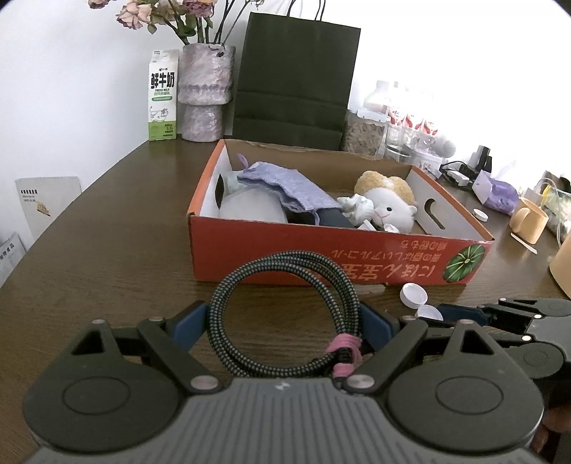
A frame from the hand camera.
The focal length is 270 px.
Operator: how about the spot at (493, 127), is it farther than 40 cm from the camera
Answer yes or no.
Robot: yes
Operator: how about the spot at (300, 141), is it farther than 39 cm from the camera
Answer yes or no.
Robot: yes
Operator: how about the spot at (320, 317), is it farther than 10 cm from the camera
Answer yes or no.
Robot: yes
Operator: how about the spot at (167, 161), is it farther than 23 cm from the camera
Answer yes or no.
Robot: yes
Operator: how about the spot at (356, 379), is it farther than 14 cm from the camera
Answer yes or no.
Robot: no
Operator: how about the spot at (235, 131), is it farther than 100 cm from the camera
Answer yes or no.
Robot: no
